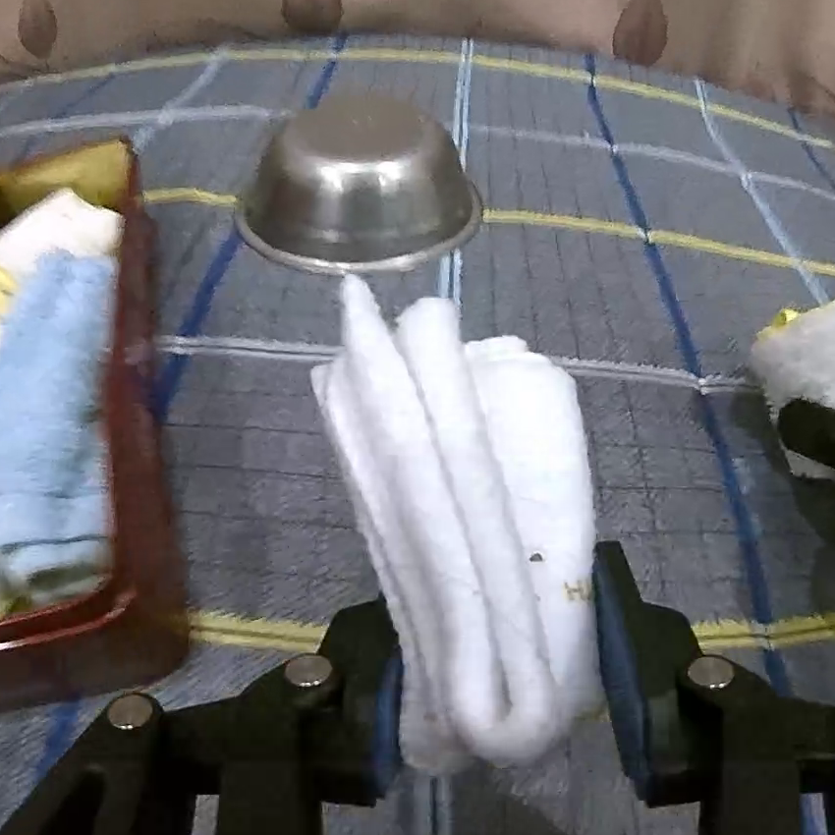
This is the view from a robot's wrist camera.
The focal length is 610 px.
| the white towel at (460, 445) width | 1.7 inches |
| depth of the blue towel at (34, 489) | 4.5 inches |
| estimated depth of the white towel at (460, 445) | 4.1 inches |
